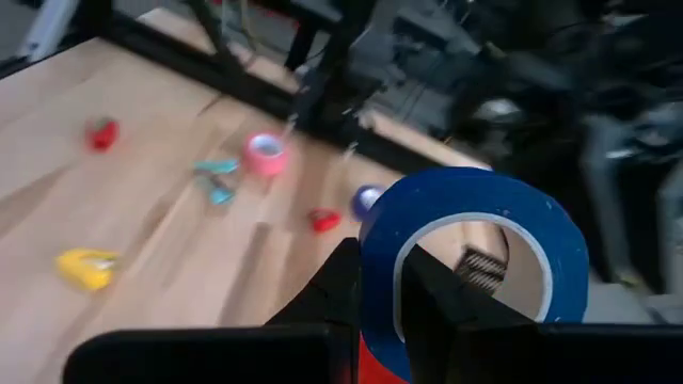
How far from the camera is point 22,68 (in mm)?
411

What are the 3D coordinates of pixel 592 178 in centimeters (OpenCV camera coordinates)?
(12.6, -0.7, 17.7)

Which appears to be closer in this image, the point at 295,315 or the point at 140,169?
the point at 295,315

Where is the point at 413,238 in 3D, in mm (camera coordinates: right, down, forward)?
(17, 12, 93)

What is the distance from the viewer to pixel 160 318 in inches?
11.32

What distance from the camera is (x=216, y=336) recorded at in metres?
0.035

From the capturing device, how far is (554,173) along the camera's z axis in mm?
190

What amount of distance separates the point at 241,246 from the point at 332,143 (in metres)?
0.269

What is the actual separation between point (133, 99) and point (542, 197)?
50.9 centimetres

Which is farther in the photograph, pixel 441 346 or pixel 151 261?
pixel 151 261

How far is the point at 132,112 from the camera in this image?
1.441ft

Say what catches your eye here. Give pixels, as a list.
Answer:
- blue tape roll [475, 240]

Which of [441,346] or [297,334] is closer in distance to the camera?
[297,334]

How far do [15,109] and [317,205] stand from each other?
0.347m

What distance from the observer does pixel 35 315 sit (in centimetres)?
25.2

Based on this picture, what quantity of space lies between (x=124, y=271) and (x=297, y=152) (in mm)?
290

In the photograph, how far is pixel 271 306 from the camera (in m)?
0.340

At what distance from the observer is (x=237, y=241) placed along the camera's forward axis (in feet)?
1.223
